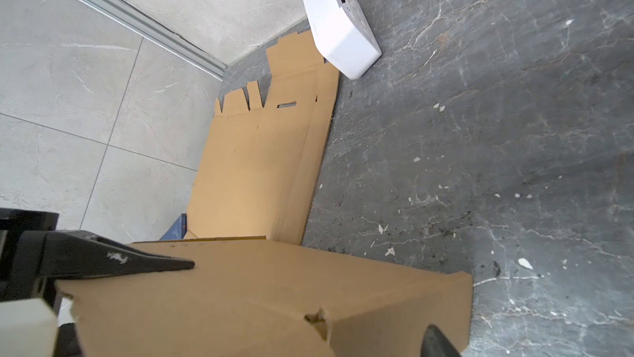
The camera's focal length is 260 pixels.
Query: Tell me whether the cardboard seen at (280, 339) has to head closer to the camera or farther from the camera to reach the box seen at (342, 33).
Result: farther
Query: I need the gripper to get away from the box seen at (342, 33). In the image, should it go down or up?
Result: down
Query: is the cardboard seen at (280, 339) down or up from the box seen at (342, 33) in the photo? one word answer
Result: down
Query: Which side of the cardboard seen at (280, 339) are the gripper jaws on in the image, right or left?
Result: right
